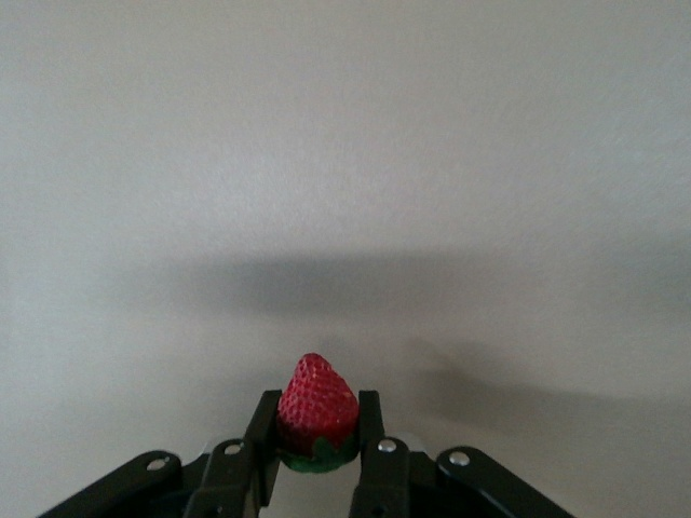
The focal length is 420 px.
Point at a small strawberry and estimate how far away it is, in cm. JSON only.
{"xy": [317, 405], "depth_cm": 13.6}
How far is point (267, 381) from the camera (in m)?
0.224
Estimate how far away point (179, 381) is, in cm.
24.8
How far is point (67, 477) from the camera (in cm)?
29.2
